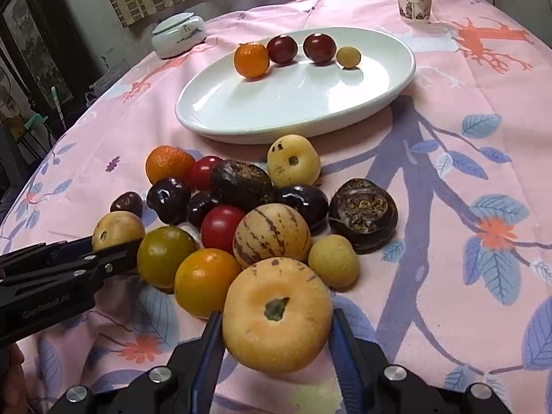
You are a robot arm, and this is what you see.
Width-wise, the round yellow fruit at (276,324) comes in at 1.7 inches.
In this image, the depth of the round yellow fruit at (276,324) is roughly 4.1 inches.
